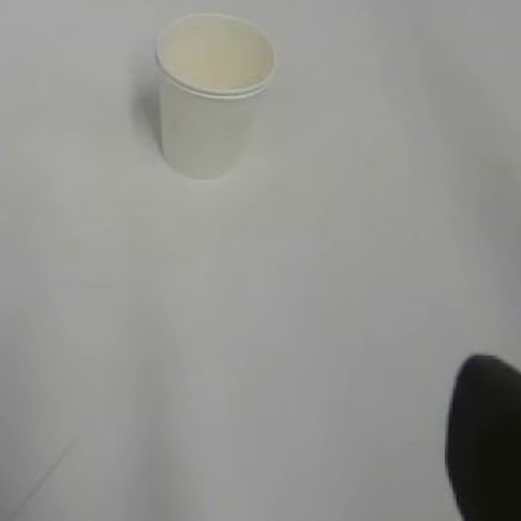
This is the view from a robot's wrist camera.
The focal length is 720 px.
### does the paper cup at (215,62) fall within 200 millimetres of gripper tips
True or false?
False

